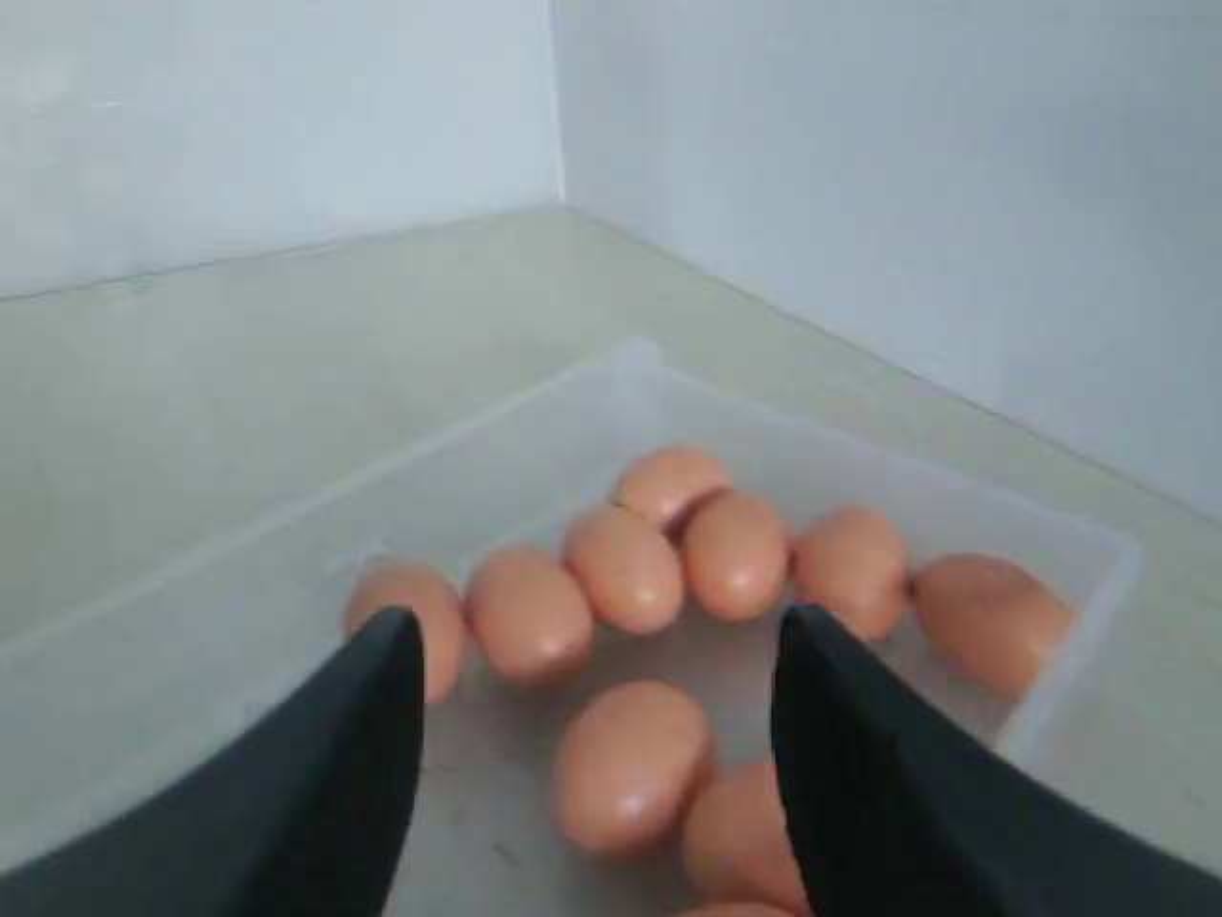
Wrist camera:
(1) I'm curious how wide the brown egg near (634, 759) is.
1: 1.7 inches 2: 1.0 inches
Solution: 1
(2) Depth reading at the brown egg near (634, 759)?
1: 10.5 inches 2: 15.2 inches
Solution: 1
